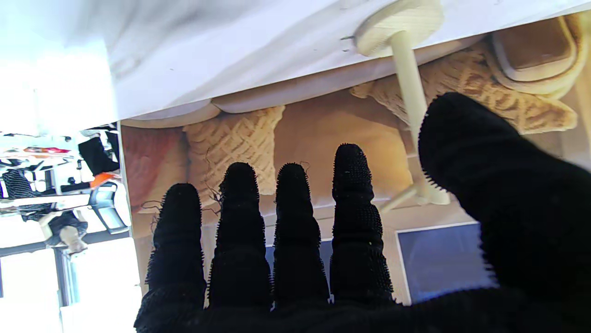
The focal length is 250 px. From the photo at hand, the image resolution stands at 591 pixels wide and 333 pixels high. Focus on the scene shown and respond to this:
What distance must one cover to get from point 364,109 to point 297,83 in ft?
0.424

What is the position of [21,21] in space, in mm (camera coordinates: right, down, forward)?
(-197, -104, 177)

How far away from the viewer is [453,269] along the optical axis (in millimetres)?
401

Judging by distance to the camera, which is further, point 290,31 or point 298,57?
point 298,57

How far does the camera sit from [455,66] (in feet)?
1.358

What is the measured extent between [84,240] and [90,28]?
357.7 cm

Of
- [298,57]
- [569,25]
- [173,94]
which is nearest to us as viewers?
[298,57]

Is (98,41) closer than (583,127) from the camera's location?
Yes

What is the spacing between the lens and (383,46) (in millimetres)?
288

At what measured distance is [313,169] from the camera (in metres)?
0.469

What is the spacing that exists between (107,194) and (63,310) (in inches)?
51.28

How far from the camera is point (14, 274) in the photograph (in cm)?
250.5

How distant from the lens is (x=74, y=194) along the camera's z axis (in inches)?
94.39

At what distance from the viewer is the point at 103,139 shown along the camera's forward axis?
215.8cm

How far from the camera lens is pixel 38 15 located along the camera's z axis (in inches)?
6.90

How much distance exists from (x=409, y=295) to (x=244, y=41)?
44.7 cm

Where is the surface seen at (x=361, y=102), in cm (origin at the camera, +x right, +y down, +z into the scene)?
(12.1, -11.4, 45.5)

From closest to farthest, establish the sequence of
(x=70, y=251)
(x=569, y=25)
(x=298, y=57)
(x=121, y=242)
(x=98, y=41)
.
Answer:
(x=98, y=41)
(x=298, y=57)
(x=569, y=25)
(x=70, y=251)
(x=121, y=242)

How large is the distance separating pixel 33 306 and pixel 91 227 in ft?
2.957

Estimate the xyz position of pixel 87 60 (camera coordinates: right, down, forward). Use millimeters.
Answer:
(-196, -100, 236)

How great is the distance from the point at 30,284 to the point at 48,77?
3658 millimetres

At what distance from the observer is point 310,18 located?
0.776ft
